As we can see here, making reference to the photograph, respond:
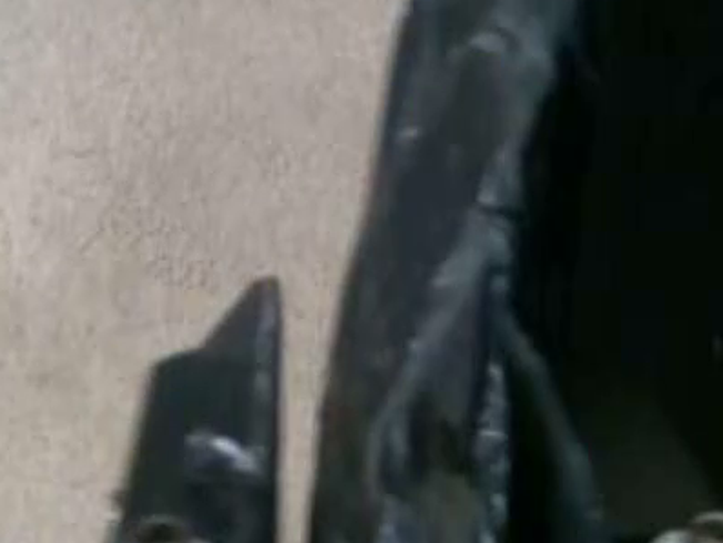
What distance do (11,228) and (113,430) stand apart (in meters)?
0.063

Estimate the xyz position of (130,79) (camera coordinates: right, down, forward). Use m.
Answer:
(-0.083, -0.051, 0.317)

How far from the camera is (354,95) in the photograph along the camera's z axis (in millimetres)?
338

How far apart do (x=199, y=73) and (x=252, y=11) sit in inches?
1.18

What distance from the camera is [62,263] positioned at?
0.286 meters

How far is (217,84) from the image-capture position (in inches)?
12.78

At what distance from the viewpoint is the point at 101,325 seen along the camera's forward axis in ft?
0.924

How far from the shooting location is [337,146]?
1.075 ft

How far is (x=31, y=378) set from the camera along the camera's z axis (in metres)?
0.270

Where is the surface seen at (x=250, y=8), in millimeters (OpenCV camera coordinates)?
(-42, -73, 340)

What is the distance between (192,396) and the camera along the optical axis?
11.5 centimetres

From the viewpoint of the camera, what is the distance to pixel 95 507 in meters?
0.261

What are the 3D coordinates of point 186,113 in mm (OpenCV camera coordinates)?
(-62, -41, 317)

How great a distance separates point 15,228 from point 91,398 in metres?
0.052

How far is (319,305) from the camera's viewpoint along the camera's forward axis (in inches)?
12.14
